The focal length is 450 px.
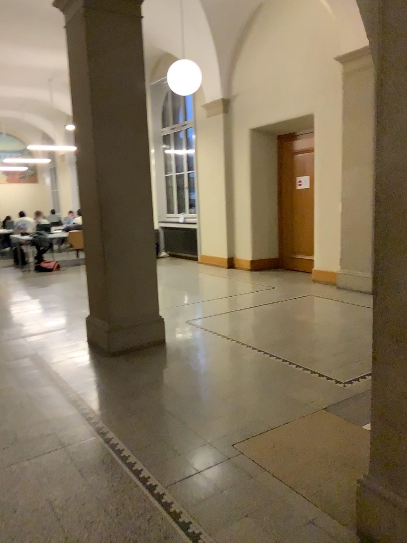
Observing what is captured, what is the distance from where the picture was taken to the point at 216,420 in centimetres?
289

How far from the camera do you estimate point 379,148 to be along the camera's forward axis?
1.63 meters

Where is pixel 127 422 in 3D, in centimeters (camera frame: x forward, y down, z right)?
(291, 101, -49)

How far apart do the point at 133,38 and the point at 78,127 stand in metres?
0.94

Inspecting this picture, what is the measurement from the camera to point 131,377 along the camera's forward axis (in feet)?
11.9

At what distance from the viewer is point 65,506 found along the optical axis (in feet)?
6.94

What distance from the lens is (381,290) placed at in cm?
165

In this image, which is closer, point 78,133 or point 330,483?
point 330,483

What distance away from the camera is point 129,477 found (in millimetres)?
2328

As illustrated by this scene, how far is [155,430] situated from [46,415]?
2.65 ft

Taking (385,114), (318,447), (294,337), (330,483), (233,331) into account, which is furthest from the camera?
(233,331)

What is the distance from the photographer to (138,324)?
4.34 metres

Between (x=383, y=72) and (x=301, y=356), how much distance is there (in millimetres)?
2791

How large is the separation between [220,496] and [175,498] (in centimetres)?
21

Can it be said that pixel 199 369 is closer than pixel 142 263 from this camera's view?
Yes

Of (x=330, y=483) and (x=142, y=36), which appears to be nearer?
(x=330, y=483)

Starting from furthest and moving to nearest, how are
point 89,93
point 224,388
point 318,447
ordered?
point 89,93 → point 224,388 → point 318,447

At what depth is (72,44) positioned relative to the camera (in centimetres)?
410

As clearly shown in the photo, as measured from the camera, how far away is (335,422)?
2809 mm

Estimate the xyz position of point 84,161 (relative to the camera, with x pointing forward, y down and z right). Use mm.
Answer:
(4184, -969, -1095)

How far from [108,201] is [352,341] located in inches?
102

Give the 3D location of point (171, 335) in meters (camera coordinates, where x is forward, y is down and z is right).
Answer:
(4.77, 0.74, -0.33)

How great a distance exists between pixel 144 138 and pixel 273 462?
3.01 metres
